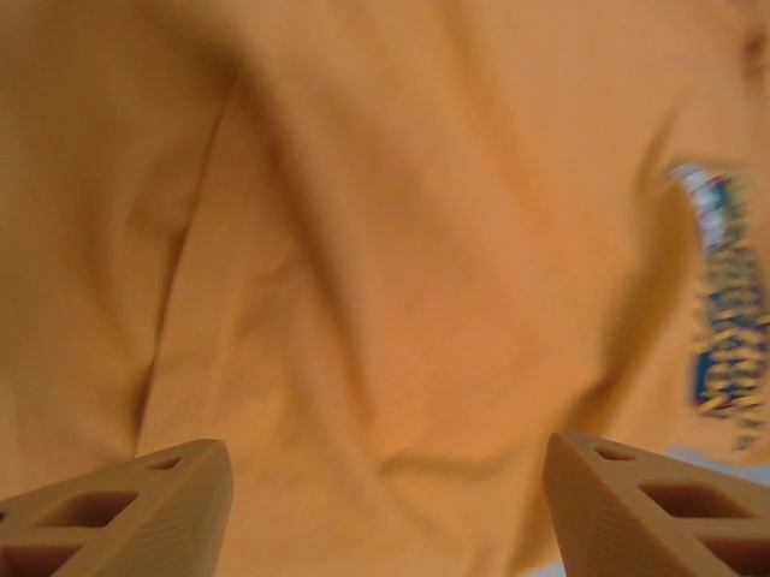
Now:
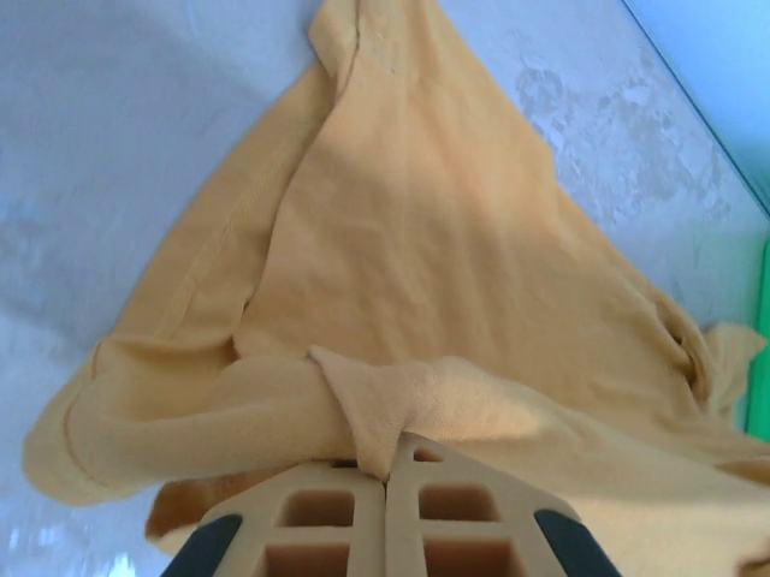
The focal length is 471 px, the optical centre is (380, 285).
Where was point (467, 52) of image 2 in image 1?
out of view
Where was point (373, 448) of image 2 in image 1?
moved
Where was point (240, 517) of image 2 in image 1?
on the gripper
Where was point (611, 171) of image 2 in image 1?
out of view
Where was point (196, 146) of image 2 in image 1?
out of view
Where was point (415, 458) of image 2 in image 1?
on the gripper
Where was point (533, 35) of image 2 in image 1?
out of view
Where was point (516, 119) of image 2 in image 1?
out of view
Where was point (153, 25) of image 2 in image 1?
out of view
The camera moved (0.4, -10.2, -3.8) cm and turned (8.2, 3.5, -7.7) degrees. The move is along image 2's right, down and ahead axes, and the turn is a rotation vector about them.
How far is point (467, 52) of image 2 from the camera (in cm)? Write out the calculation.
In image 1: out of view, so can't triangulate
Depth by eye ≈ 28.3 cm
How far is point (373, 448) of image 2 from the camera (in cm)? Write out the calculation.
In image 1: it moved, so can't triangulate
Depth by eye ≈ 8.1 cm
